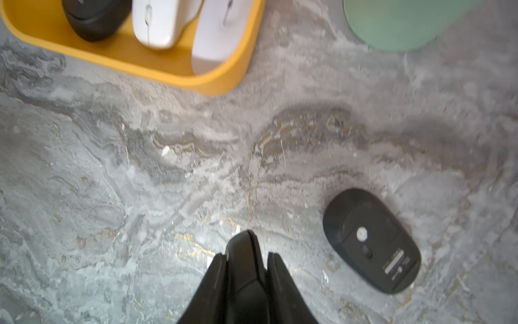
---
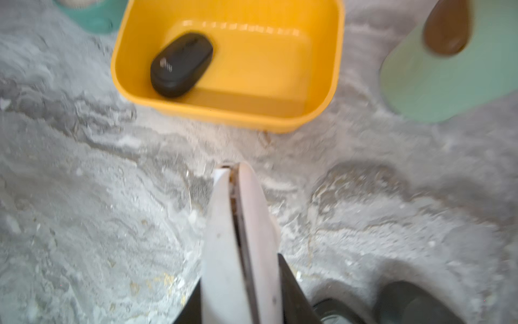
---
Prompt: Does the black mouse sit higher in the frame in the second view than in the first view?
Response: yes

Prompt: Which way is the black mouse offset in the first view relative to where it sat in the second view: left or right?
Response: right

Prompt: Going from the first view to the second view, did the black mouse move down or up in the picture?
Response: up

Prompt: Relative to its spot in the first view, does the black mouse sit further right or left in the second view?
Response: left

